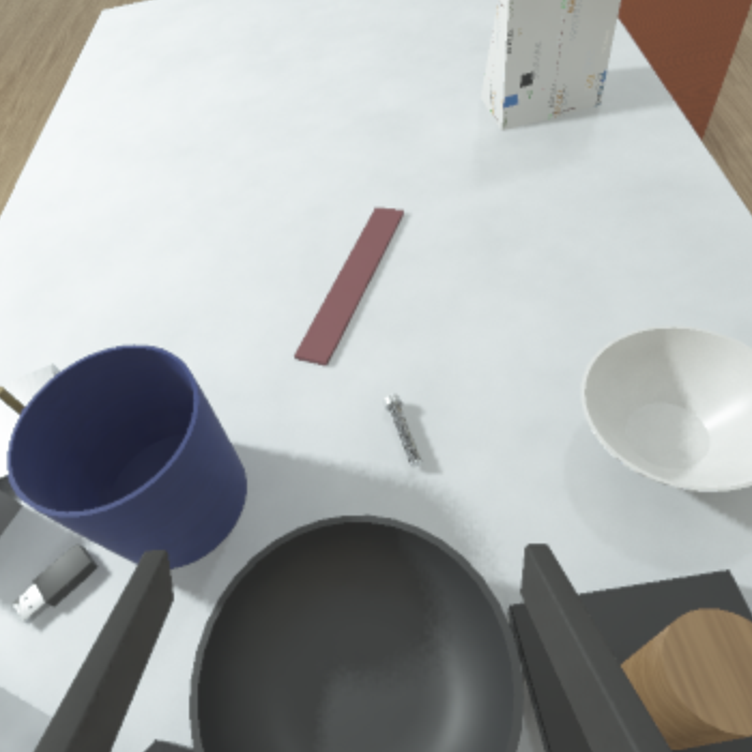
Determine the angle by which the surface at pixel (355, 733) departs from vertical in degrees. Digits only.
90
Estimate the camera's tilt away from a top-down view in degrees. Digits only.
37
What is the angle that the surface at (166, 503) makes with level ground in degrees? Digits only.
87
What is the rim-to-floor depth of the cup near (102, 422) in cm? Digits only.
6.7
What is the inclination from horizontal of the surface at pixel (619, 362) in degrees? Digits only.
55
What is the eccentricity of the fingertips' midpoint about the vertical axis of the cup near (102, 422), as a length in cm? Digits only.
13.6
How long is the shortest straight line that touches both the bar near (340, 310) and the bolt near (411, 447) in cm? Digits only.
4.3
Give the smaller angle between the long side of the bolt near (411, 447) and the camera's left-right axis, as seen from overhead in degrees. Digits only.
73
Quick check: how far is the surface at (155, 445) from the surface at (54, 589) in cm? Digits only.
8.0
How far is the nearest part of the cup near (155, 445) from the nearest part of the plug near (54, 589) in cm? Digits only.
1.1
